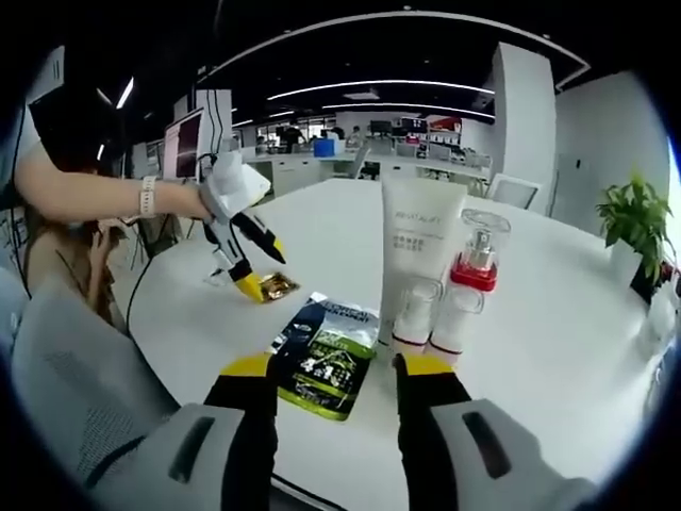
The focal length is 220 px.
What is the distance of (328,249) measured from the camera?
0.455 metres

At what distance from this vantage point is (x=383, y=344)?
8.09 inches

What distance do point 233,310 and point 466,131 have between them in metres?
5.471

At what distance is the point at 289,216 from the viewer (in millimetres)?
644

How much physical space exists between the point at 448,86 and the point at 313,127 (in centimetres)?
342.7

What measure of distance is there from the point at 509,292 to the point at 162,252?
2.562 ft

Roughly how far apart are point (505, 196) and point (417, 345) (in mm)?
1196

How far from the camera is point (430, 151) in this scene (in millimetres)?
3716

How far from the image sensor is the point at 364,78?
3.640 m

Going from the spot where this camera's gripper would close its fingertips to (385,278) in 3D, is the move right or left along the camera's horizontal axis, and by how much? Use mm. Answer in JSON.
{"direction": "right", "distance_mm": 27}

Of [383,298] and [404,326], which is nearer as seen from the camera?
[404,326]

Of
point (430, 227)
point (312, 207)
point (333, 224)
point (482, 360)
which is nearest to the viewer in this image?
point (430, 227)

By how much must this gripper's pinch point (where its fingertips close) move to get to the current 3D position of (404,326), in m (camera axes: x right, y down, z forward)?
(0.035, -0.006, 0.019)

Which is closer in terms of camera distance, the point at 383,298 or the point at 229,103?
the point at 383,298

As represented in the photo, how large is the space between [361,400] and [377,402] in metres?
0.015

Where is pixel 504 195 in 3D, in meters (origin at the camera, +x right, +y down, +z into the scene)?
(0.880, -0.317, 0.912)

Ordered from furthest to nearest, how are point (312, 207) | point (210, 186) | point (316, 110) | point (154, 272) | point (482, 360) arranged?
point (316, 110)
point (312, 207)
point (154, 272)
point (210, 186)
point (482, 360)

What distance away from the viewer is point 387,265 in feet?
0.559

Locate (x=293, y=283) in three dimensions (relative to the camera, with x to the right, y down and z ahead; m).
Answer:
(-0.071, 0.045, 0.353)

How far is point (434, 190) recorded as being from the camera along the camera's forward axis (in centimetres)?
13.4

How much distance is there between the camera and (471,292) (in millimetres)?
131

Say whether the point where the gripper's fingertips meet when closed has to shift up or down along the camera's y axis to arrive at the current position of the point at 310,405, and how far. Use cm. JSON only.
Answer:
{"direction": "down", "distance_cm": 8.4}

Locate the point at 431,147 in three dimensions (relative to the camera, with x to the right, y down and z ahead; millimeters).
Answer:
(1805, -2084, 3705)

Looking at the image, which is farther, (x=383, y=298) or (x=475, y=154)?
(x=475, y=154)

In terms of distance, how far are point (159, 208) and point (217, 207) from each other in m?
0.092

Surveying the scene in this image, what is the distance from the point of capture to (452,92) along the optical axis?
11.558 ft

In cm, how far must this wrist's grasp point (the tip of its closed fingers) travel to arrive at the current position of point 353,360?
10.9
